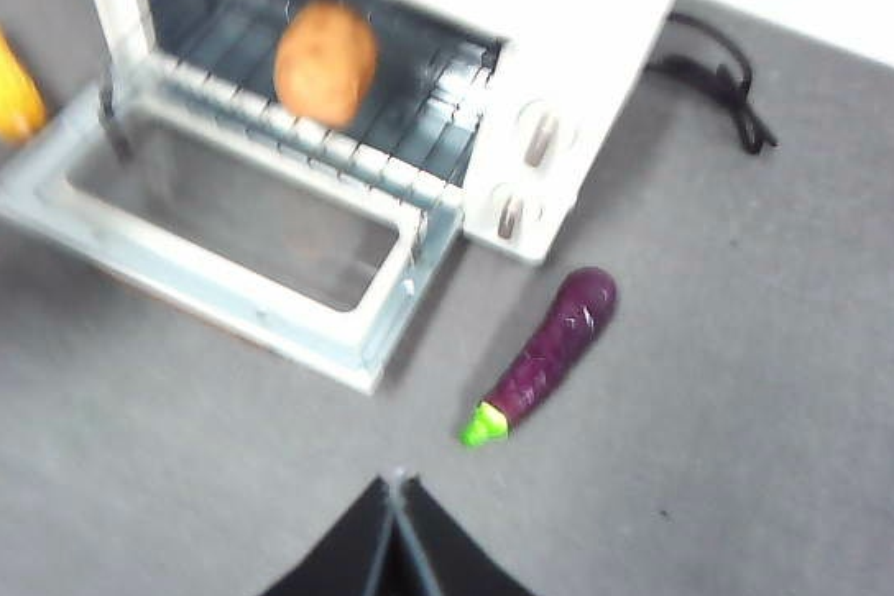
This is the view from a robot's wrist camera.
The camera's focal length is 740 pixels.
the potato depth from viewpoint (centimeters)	46.6
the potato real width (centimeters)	6.5
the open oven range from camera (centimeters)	40.5
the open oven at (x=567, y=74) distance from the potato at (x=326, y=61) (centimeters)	15.4
